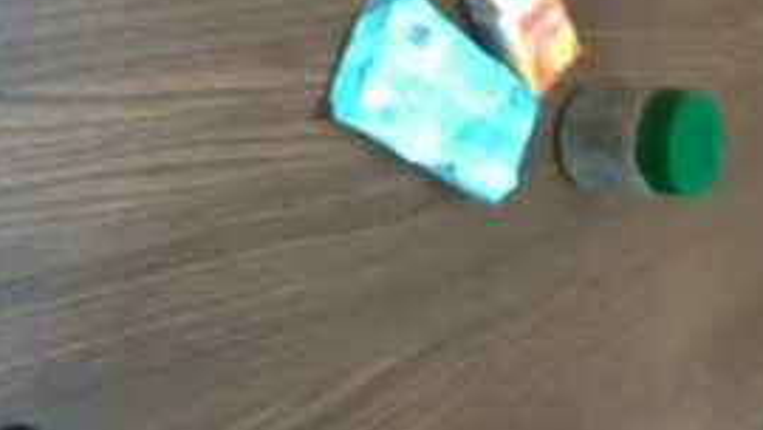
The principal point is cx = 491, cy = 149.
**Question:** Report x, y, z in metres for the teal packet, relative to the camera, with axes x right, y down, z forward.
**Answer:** [-0.032, -0.029, 0.470]

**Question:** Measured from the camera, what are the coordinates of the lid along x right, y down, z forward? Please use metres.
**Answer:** [0.116, -0.015, 0.542]

